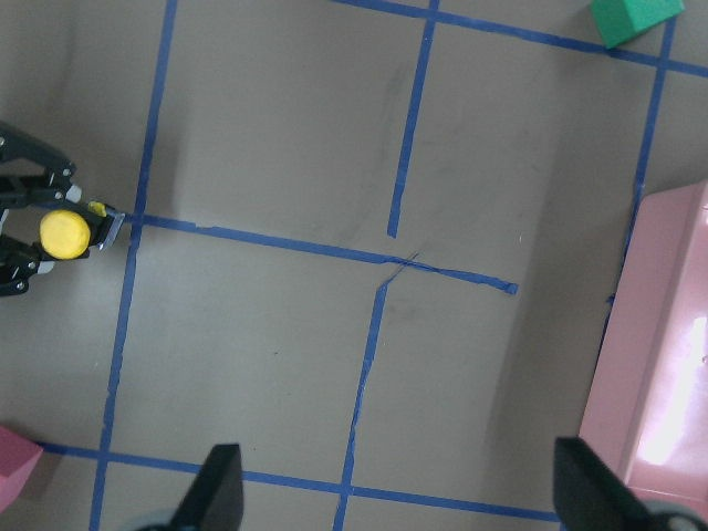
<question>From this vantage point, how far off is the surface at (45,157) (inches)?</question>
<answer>14.8 in</answer>
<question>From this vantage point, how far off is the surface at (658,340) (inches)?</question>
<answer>16.9 in</answer>
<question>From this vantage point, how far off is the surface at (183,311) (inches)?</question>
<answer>19.7 in</answer>
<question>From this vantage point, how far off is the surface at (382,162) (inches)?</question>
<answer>19.6 in</answer>
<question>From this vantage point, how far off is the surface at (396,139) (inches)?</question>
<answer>19.5 in</answer>
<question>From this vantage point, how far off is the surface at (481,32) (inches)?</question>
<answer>19.3 in</answer>
